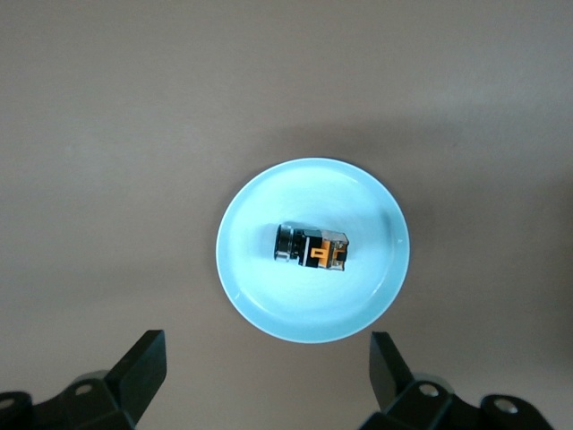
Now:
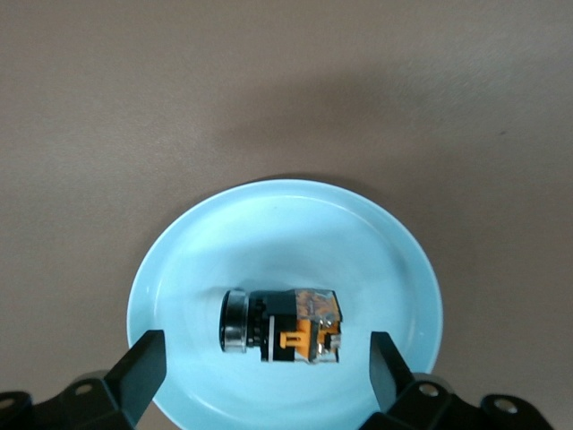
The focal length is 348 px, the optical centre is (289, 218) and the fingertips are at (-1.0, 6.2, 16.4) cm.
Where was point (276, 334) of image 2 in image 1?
[309, 249]
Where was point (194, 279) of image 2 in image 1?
[258, 218]
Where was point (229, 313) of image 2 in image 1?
[281, 236]
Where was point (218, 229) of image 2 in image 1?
[274, 188]
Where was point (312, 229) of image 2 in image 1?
[332, 191]
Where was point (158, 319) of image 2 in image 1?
[235, 240]
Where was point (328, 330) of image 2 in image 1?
[339, 250]
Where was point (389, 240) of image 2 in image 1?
[380, 202]
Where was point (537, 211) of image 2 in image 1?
[473, 194]
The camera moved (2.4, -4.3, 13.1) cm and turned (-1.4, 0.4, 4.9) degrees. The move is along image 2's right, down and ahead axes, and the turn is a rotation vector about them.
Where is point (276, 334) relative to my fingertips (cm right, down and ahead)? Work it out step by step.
Match in image 1: (309, 249)
Lens distortion: small
With the camera's turn undone = (309, 249) rotated by (1.4, -0.4, -4.9) degrees = (309, 239)
Shift in y = 239 - 334 = -95 px
Pixels from centre = 239 - 218 = 21 px
Depth = (focal length * move down - pixels from centre * move ahead) / shift = (348 * (-4.3) - 21 * 13.1) / (-95) = (-1496.4 - 275.1) / (-95) = -1771.5 / (-95) = 18.6 cm
Right of the camera = (x - centre x) * depth / focal length = (276 - 289) * 18.6 / 348 = -0.7 cm
Down from the camera = (y - centre y) * depth / focal length = (334 - 218) * 18.6 / 348 = 6.2 cm
Offset = (right, down, depth) - fingertips = (-0.7, 6.2, 18.6) - (-1.0, 6.2, 16.4) = (0.3, 0.0, 2.2) cm
Between the fingers? no
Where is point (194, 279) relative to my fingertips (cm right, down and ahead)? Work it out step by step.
Match in image 1: (258, 218)
Lens distortion: small
With the camera's turn undone = (258, 218) rotated by (1.4, -0.4, -4.9) degrees = (255, 212)
Shift in y = 212 - 279 = -67 px
Pixels from centre = 212 - 218 = -6 px
Depth = (focal length * move down - pixels from centre * move ahead) / shift = (348 * (-4.3) - (-6) * 13.1) / (-67) = (-1496.4 - (-78.6)) / (-67) = -1417.8 / (-67) = 21.2 cm
Right of the camera = (x - centre x) * depth / focal length = (194 - 289) * 21.2 / 348 = -5.8 cm
Down from the camera = (y - centre y) * depth / focal length = (279 - 218) * 21.2 / 348 = 3.7 cm
Offset = (right, down, depth) - fingertips = (-5.8, 3.7, 21.2) - (-1.0, 6.2, 16.4) = (-4.8, -2.5, 4.8) cm
Between the fingers? no
